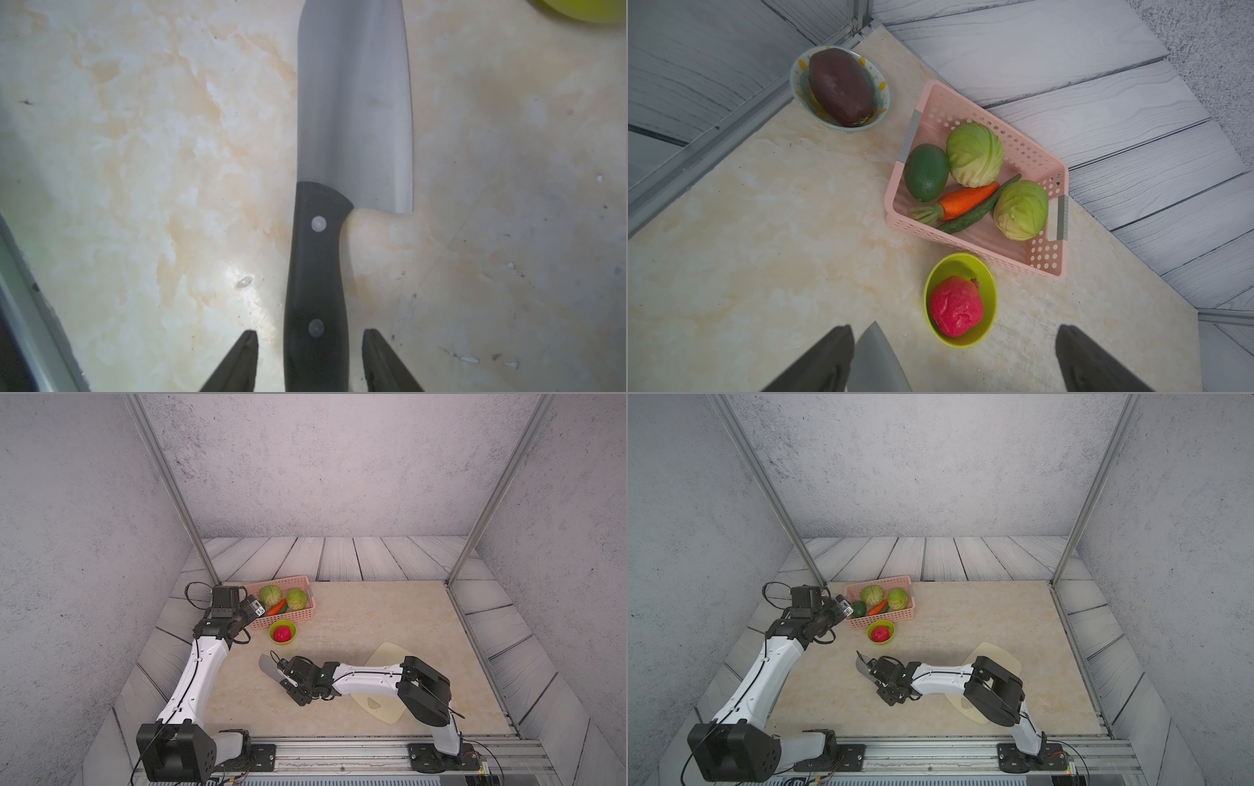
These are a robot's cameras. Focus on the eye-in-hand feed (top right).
Ignoring sideways offset, the patterned bowl at [796, 78] is ahead of the fingertips along the tool axis by twenty-five centimetres.
Centering the claw on the patterned bowl at [796, 78] means moving it nineteen centimetres to the left and ten centimetres up.
